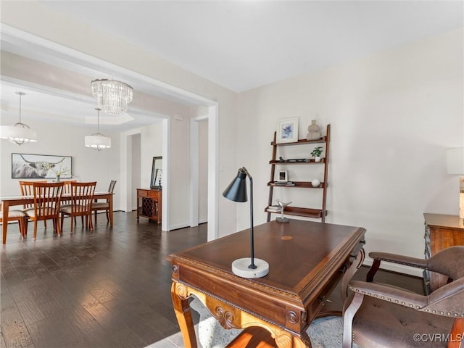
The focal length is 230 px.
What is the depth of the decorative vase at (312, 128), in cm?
322.1
